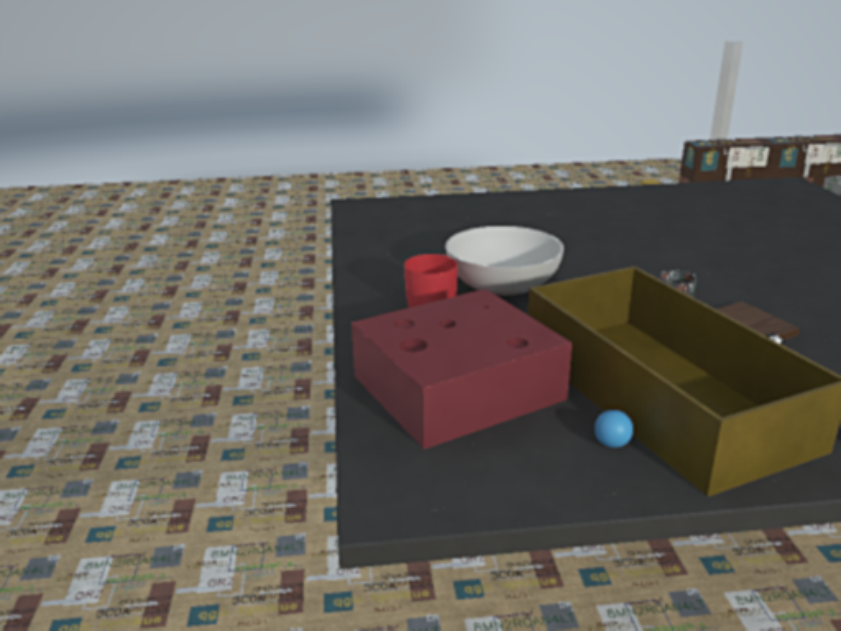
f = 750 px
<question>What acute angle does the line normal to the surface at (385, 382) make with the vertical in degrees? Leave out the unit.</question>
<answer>90</answer>
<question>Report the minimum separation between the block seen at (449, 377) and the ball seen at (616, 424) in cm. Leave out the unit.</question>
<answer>8</answer>
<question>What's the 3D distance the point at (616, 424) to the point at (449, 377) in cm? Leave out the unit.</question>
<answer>18</answer>
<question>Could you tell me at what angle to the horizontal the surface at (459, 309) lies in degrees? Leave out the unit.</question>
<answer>0</answer>
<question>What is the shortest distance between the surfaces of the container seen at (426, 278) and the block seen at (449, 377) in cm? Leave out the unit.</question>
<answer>9</answer>
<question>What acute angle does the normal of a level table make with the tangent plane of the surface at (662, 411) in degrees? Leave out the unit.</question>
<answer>0</answer>
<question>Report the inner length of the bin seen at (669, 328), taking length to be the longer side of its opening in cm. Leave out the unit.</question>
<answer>34</answer>
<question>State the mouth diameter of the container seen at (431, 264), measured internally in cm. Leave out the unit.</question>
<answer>8</answer>
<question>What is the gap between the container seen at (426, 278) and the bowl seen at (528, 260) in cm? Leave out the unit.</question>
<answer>1</answer>
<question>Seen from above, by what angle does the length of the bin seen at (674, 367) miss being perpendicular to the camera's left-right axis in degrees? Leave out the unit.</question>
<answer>23</answer>
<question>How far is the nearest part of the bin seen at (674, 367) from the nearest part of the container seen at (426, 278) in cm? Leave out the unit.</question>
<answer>15</answer>
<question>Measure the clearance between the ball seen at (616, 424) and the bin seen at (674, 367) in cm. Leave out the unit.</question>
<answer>1</answer>
